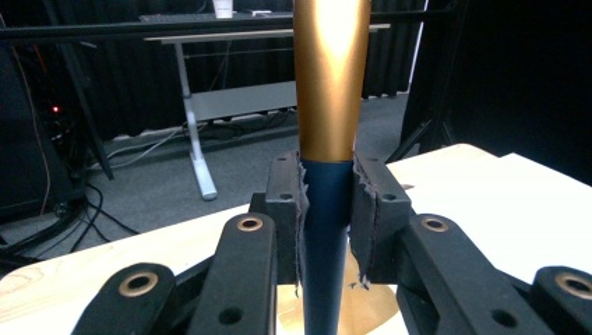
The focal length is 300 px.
**Question:** I need the depth offset of the surface at (439, 71) relative to the brush seen at (328, 140), please. (Unit: m)
**Answer:** 1.29m

**Question:** The surface at (222, 159) or the surface at (589, 175): which one is farther away from the camera?
**Answer:** The surface at (222, 159)

**Question:** Report the depth value at the surface at (555, 18). (Unit: m)
**Answer:** 0.94m

**Question:** At what distance from the camera does the surface at (218, 158) appear? (Unit: m)
**Answer:** 1.76m

**Question:** Estimate depth: the surface at (454, 18). (Unit: m)
**Answer:** 1.25m

